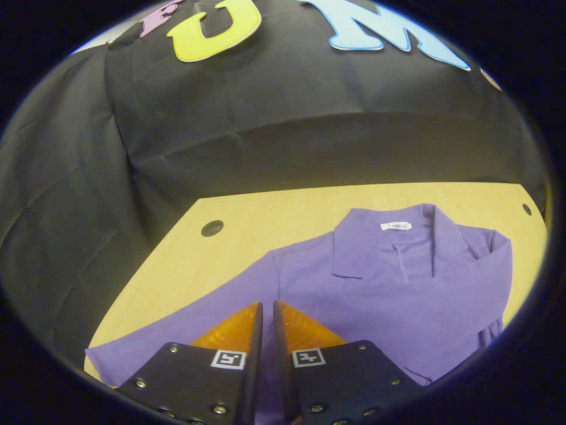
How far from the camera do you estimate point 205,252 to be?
1.048 ft

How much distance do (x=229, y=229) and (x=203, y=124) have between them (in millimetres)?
305

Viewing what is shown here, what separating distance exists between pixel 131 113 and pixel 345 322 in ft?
2.600

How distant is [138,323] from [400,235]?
446 mm

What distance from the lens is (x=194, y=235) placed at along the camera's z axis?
0.374 metres

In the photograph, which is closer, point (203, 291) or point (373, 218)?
point (203, 291)

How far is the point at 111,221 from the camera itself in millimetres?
553

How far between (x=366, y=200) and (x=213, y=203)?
1.243 ft

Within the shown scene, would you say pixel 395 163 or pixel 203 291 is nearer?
pixel 203 291

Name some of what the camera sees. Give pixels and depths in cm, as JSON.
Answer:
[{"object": "wooden table", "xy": [267, 218], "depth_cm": 36.7}, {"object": "purple collared shirt", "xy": [391, 283], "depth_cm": 18.2}]

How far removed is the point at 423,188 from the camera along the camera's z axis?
337 millimetres

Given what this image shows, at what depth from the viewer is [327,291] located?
19.9cm

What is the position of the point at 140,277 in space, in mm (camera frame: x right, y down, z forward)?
(-292, 152, 285)

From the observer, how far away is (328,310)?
17.6cm

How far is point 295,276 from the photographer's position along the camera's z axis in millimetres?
230

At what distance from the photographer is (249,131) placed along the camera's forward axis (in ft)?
1.277

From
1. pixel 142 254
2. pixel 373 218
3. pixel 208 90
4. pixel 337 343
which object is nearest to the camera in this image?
pixel 337 343

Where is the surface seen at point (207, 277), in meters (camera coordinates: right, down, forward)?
(-0.118, 0.117, 0.264)
